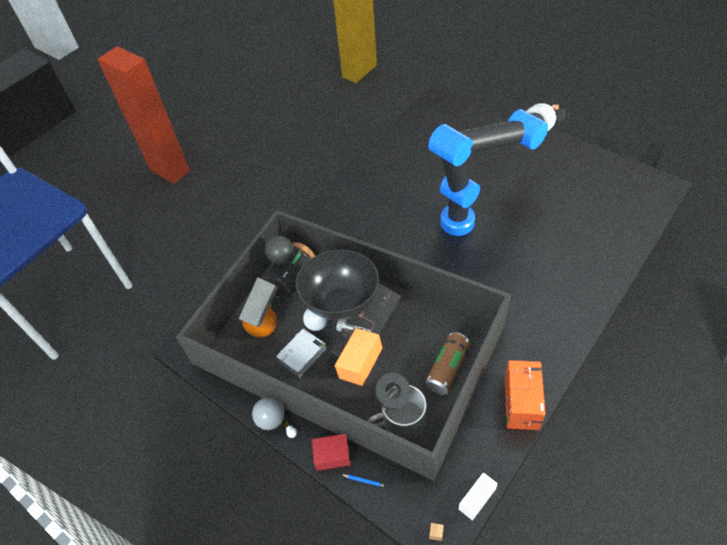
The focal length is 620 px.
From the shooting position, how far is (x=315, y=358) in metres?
1.384

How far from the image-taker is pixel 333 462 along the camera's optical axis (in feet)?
4.006

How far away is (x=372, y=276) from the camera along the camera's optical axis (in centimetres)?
136.4

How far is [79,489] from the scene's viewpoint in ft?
6.614

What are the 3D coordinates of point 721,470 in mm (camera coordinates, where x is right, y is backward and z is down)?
(1102, -1903, 612)

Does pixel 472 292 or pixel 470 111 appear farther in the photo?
pixel 470 111

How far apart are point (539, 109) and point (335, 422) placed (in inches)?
33.81

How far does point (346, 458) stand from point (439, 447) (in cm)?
19.8

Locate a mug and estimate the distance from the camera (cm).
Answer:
[404,415], 129.2 cm

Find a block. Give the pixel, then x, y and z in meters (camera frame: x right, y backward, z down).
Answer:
[358,356], at (-0.010, -1.238, 0.168)

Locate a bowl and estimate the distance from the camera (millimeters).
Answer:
[337,284], 1405 millimeters

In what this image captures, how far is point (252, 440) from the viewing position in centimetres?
207.2

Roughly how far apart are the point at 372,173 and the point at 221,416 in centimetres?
101.1

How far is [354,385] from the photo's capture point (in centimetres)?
134.6

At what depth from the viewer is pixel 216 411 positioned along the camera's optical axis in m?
2.145

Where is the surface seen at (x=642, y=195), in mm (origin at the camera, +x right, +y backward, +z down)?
(732, -1617, -201)

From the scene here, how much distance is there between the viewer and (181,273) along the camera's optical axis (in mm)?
2526

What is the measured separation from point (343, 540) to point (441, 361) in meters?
0.861

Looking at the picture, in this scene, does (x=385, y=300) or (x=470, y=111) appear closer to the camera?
(x=385, y=300)

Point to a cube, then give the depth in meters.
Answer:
(436, 531), 1.134 meters

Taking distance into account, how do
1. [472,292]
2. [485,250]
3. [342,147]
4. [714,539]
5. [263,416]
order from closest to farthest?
[263,416] < [472,292] < [485,250] < [714,539] < [342,147]
